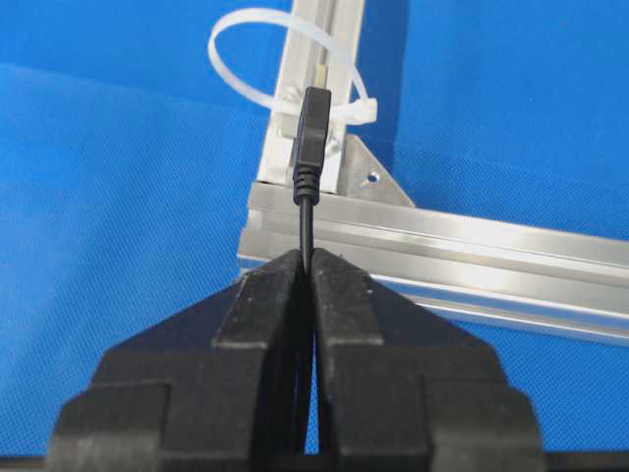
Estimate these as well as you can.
Prompt: For this photo, is the spot at (182, 104) or the spot at (551, 249) closer to the camera?
Response: spot at (551, 249)

Prompt: How far into the scene is the spot at (121, 371), counting from the camera? (Unit: cm) Number only.
Response: 7.5

Prompt: I need the actual distance from the spot at (182, 104) to the spot at (88, 183), not the on-screen one. (Unit: cm) Number only.
Response: 5.3

Prompt: The spot at (88, 83) or the spot at (342, 184): which one is farther away from the camera?
Response: spot at (88, 83)

Prompt: Quick one: depth of the spot at (200, 170)? (Unit: cm) Number only.
Response: 26.2

Prompt: what is distance between the spot at (342, 184) and the spot at (88, 83)
(Unit: cm) Number only.
Response: 12.5

